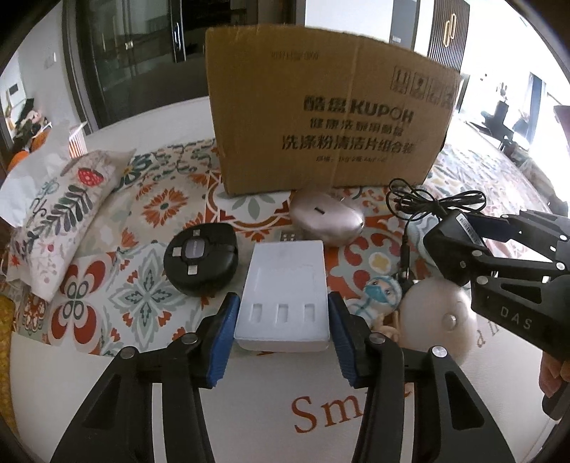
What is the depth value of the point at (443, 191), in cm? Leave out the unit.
23
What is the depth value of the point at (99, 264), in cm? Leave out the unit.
16
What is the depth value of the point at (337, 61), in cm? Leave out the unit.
11
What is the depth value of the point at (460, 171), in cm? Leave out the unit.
28
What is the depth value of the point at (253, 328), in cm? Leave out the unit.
11
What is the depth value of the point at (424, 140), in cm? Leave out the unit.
17
